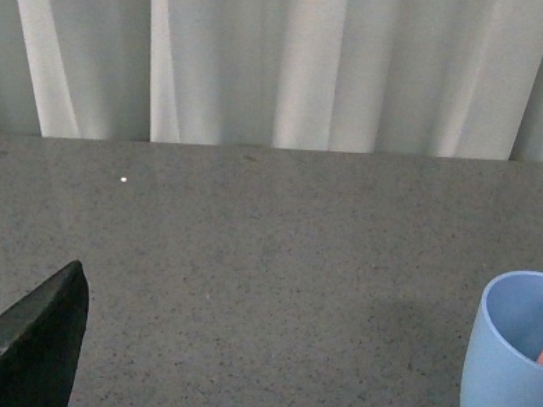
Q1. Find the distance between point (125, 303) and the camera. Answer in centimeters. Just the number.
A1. 45.2

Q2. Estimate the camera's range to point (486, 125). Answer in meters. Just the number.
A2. 0.637

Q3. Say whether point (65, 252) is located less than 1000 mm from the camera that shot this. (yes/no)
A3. yes

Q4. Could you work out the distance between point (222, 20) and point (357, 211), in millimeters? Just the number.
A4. 247

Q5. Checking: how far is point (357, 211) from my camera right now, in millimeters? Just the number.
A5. 570

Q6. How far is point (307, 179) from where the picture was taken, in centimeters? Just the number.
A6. 61.6

